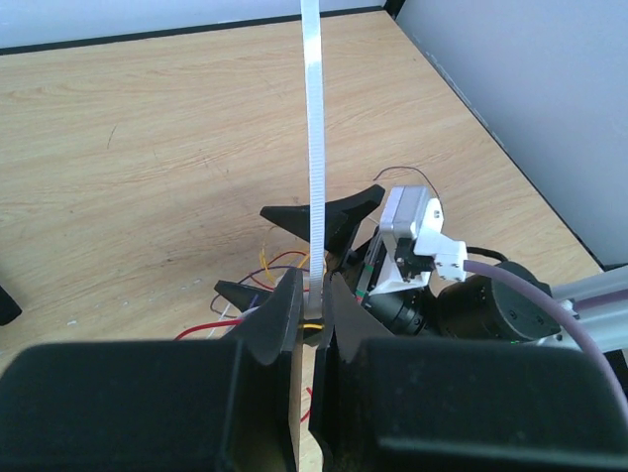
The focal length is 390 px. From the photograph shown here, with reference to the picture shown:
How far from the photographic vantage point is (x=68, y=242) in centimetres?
43.1

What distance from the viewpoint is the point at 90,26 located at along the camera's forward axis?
0.58m

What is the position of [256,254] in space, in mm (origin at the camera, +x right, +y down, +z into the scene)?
(-74, 23, 495)

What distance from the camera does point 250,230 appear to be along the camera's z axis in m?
0.51

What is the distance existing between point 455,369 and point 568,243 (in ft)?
2.58

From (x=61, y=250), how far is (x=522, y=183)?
29.08 inches

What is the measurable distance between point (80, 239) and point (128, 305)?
0.10 meters

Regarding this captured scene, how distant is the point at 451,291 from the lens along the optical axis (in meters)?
0.30

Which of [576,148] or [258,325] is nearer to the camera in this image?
[258,325]

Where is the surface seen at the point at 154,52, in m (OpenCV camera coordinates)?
(-0.248, -0.284, 0.595)

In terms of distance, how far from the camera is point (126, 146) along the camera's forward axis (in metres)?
0.51

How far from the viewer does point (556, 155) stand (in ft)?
2.44

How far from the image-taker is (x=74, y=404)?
3.1cm

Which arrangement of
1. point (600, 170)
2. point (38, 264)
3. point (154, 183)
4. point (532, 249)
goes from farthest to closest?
point (600, 170)
point (532, 249)
point (154, 183)
point (38, 264)

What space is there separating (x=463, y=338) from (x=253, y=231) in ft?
1.00

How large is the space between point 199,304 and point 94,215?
0.538 feet

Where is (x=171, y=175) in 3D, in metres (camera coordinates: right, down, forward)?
(-0.187, -0.080, 0.509)

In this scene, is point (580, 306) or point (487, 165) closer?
point (580, 306)

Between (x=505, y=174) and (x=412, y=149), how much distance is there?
195 mm

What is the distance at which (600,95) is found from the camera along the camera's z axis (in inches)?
25.67

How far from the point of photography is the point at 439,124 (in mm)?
724

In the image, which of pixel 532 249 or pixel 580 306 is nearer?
pixel 580 306

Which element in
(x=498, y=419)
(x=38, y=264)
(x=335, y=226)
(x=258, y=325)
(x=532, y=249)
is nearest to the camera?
(x=498, y=419)
